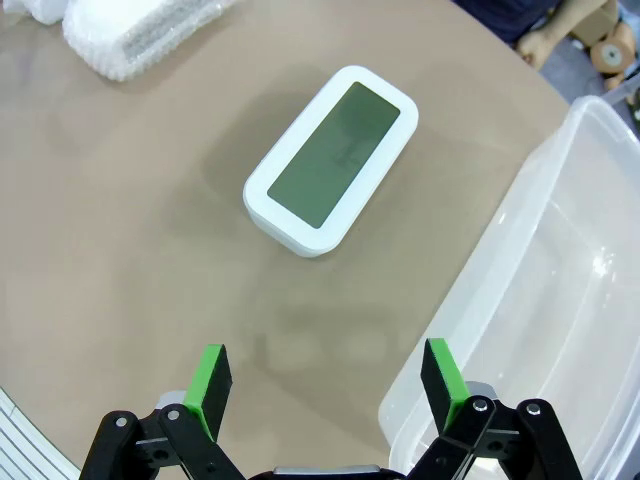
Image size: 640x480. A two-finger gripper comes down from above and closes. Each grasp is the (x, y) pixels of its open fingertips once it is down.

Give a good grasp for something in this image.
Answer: [[281, 131], [380, 199]]

